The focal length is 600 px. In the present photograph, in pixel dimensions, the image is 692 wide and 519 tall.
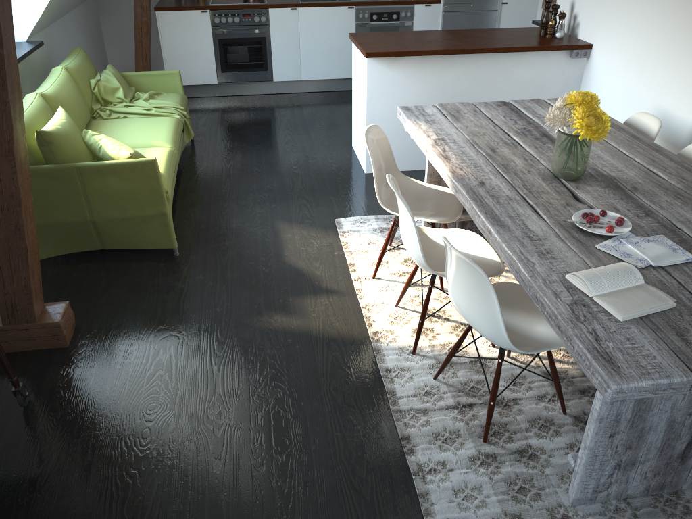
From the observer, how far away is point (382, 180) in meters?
3.28

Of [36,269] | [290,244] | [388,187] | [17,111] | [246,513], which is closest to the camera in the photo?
[246,513]

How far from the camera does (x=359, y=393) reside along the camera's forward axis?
258 centimetres

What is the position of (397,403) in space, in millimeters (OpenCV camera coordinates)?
(215, 605, 2527)

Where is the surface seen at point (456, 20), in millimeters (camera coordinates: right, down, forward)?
(1174, -2539, 6370)

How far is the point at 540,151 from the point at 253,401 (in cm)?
177

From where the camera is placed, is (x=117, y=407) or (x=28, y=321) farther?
(x=28, y=321)

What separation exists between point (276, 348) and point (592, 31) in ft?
10.9

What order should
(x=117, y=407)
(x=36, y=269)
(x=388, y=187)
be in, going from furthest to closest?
(x=388, y=187)
(x=36, y=269)
(x=117, y=407)

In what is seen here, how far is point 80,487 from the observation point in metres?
2.17

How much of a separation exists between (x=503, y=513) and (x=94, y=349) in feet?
6.40

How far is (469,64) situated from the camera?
4.34 metres

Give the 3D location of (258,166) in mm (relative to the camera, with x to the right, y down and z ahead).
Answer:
(-697, -740, 4776)

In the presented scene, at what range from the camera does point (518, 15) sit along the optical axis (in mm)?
6472

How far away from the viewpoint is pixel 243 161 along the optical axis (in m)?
4.86

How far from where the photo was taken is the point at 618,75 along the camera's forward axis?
4078 millimetres

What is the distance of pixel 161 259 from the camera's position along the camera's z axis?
3544 mm

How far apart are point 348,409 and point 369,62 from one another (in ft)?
8.71

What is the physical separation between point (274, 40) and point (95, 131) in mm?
2687

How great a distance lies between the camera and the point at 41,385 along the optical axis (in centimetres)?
263

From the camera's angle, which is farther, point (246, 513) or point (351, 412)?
point (351, 412)

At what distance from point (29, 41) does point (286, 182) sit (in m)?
2.09

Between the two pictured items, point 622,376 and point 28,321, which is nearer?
point 622,376
